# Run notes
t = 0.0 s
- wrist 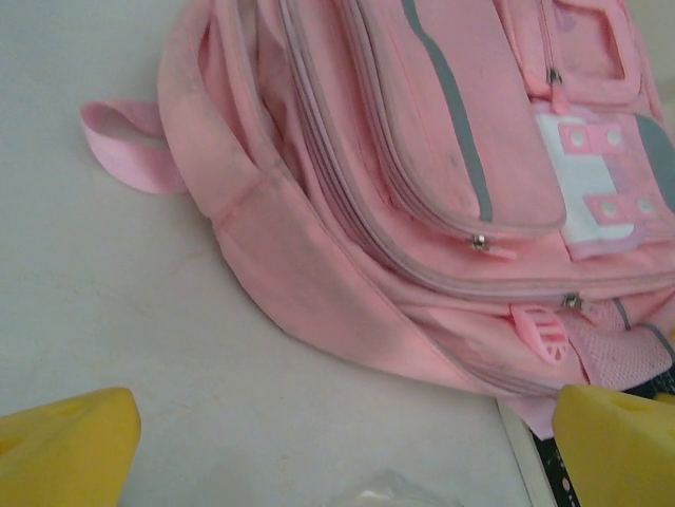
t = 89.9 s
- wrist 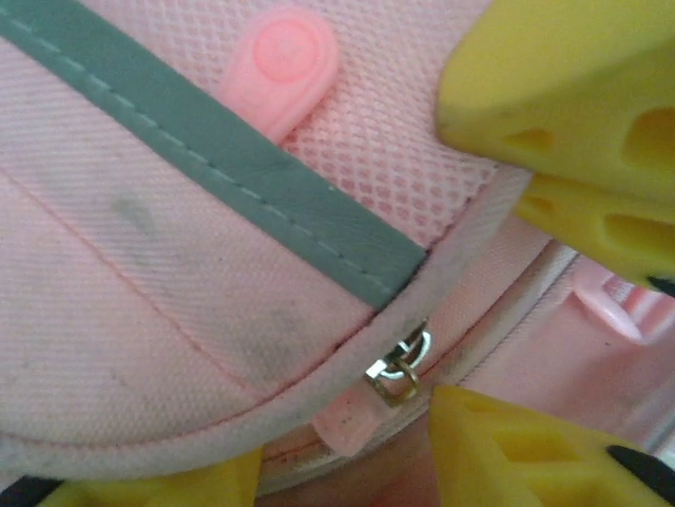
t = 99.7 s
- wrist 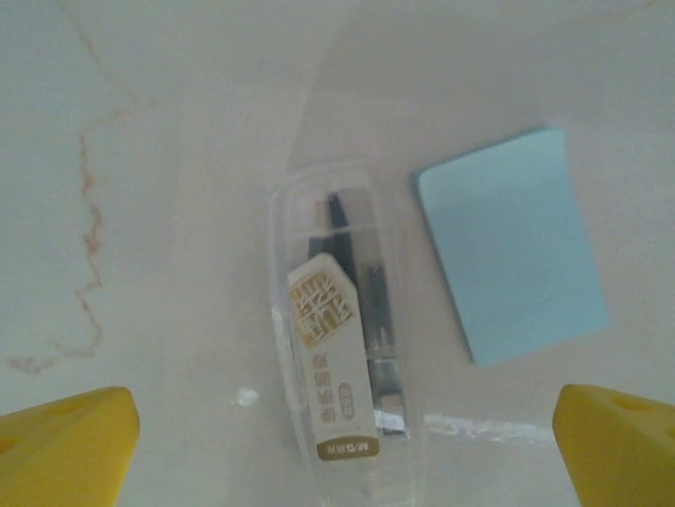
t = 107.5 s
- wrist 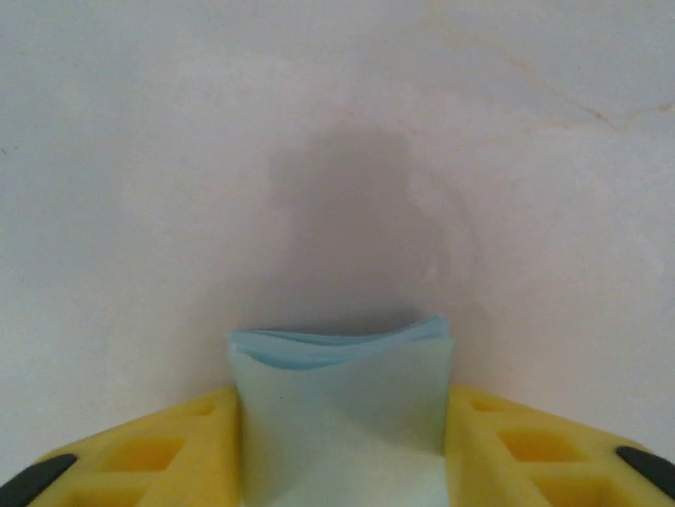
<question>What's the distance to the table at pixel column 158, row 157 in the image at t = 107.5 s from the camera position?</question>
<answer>8.4 cm.</answer>
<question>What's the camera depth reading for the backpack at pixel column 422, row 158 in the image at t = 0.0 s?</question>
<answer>I'd estimate 20.7 cm.</answer>
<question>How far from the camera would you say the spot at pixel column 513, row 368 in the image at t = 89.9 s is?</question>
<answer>The depth is 11.1 cm.</answer>
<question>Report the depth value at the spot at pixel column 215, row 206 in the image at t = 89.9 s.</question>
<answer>About 6.0 cm.</answer>
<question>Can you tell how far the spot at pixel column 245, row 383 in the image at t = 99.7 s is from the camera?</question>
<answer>16.3 cm.</answer>
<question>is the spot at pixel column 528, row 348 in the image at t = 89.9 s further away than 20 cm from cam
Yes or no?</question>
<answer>No.</answer>
